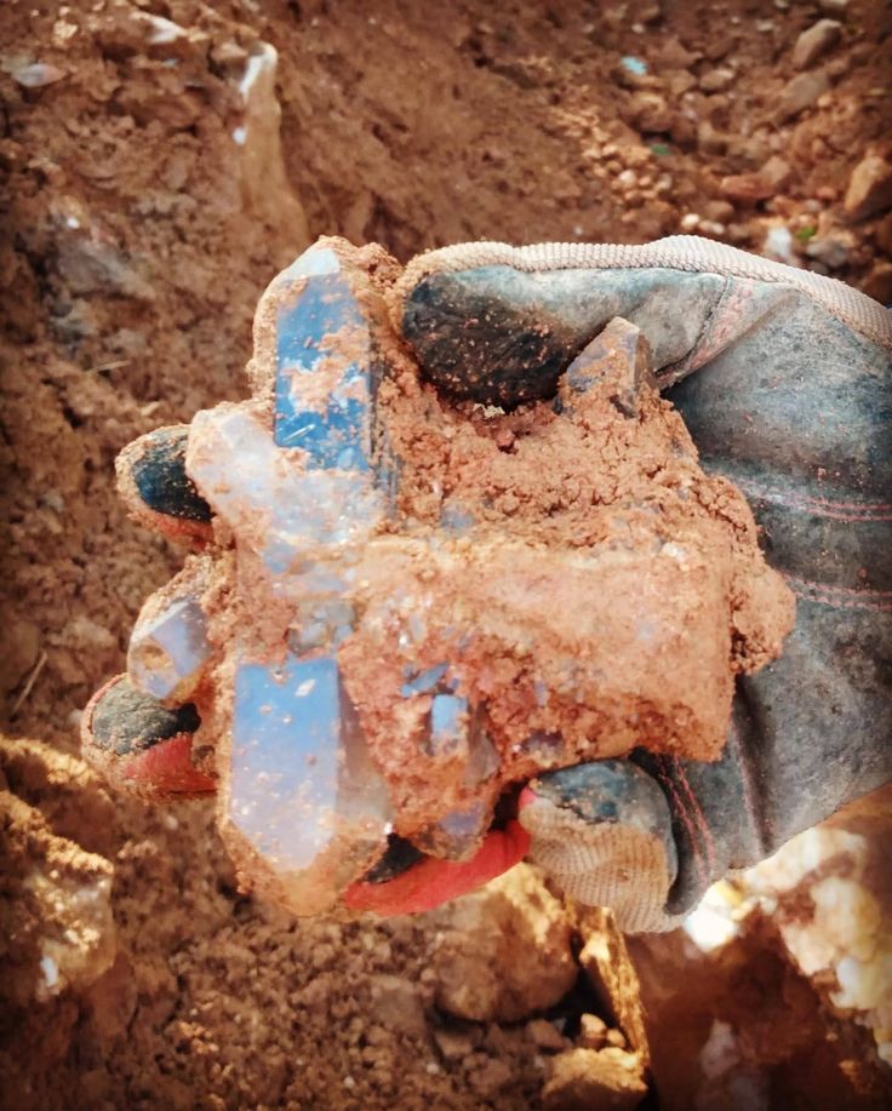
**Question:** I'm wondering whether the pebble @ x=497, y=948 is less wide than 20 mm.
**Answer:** no

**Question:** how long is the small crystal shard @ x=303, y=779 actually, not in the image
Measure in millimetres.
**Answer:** 40

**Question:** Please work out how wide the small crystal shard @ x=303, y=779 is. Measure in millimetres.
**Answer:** 24

